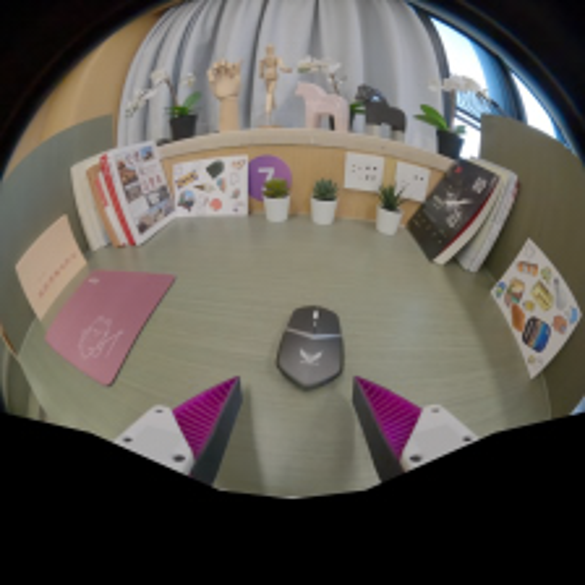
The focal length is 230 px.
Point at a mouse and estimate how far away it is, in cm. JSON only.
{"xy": [312, 343], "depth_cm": 21.2}
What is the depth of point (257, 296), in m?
0.306
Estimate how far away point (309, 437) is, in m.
0.167
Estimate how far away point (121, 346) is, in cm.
22.4
